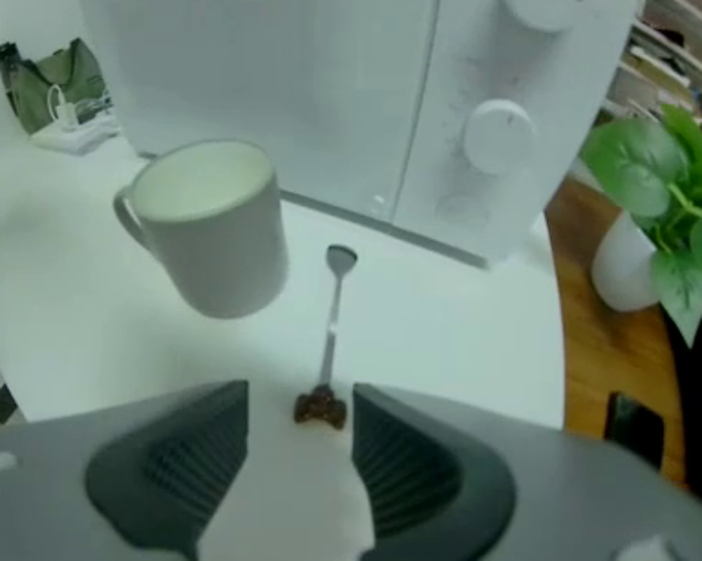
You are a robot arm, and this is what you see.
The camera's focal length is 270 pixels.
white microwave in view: yes
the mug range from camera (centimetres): 11.3
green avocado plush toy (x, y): no green avocado plush toy visible
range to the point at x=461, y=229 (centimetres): 20.1
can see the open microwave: no
